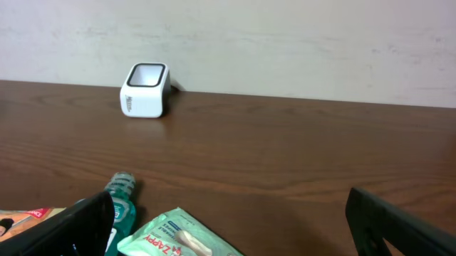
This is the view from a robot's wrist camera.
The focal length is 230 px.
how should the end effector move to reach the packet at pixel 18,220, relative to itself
left by 0.201 metres, then down by 0.104 metres, then forward by 0.091 metres
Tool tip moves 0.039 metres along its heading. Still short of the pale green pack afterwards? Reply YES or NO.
YES
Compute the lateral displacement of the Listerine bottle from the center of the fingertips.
left by 0.131 metres
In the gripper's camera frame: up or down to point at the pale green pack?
down
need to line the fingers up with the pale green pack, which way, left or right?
left
